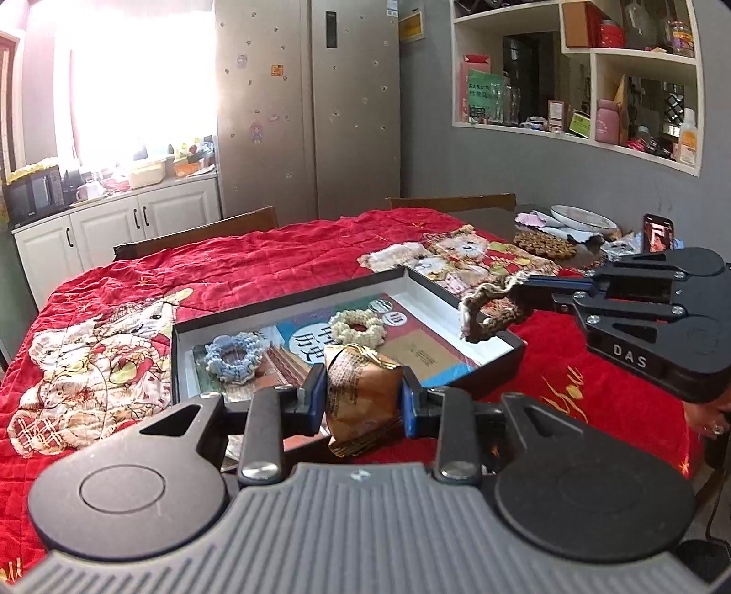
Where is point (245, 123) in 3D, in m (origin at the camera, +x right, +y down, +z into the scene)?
(-0.508, -0.727, 1.299)

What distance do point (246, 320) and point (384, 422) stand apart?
0.959ft

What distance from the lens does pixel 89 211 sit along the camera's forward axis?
1379mm

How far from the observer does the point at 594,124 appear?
77.4cm

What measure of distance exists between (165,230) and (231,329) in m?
1.60

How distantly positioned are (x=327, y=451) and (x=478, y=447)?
0.18 m

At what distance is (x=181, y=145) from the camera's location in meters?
1.70

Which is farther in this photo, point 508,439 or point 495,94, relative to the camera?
point 495,94

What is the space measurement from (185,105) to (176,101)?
2.85 inches

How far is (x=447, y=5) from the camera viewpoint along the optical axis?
1141 mm

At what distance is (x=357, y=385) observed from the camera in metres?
0.13

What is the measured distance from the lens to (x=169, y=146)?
1.77 m

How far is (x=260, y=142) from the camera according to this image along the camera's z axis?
4.477 ft

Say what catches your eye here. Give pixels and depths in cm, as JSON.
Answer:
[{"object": "brown snack packet", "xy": [361, 398], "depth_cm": 13.2}]

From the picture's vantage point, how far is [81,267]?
1.45 m

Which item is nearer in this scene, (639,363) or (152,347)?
(639,363)

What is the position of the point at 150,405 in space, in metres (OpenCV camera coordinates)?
(-0.211, 0.116, 0.279)

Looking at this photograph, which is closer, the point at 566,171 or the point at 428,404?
the point at 428,404
